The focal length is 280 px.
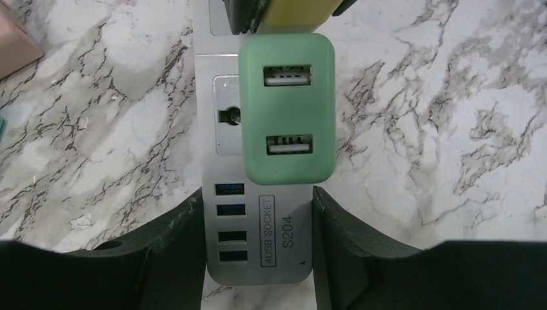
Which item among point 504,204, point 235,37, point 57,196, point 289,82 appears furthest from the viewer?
point 504,204

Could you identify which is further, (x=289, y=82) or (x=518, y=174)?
(x=518, y=174)

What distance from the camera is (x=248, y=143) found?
0.277 feet

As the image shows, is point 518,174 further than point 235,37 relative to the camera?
Yes

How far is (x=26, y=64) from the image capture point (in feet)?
0.522

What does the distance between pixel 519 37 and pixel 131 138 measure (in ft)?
0.937

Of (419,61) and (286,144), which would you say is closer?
(286,144)

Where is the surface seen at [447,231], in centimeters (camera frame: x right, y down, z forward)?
(11.0, 4.7, 17.7)

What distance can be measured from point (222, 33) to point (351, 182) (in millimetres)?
113

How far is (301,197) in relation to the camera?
0.406 ft

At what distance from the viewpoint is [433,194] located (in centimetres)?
18.0

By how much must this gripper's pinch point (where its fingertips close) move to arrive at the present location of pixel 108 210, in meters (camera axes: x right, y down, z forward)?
(-0.086, 0.010, 0.005)

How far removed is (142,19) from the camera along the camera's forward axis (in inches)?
6.87

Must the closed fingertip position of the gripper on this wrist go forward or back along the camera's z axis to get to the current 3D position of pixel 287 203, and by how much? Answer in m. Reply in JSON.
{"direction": "back", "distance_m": 0.026}

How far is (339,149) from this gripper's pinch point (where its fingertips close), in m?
0.060

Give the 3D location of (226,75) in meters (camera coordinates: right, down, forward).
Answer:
(-0.021, -0.035, 0.117)

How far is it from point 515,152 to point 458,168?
0.047 meters

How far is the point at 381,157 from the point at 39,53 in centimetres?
21.4

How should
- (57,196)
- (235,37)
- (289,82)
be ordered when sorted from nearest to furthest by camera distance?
(289,82)
(235,37)
(57,196)

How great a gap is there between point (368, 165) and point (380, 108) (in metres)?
0.040

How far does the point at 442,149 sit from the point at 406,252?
0.491 feet

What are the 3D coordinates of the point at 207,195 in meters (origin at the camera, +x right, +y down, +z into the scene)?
(-0.030, 0.016, 0.121)

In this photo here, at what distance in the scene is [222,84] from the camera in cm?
11.8

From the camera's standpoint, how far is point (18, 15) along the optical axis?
6.49 inches

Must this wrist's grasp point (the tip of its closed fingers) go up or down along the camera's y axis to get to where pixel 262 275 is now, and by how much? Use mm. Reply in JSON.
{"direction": "down", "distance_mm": 32}

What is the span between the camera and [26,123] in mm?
156

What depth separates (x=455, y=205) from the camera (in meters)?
0.181
